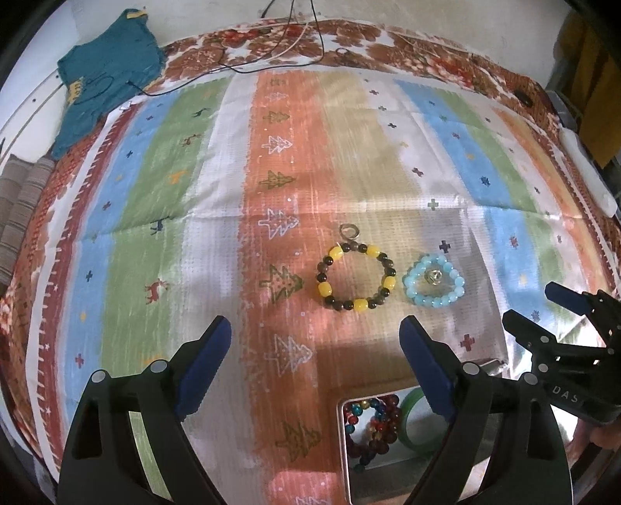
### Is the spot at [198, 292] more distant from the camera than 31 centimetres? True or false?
false

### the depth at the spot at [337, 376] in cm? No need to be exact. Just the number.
20

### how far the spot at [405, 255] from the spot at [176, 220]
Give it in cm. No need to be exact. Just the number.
26

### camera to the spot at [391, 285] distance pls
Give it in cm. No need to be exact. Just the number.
23

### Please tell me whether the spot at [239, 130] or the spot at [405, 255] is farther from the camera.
spot at [239, 130]

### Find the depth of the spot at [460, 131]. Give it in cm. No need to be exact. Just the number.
36

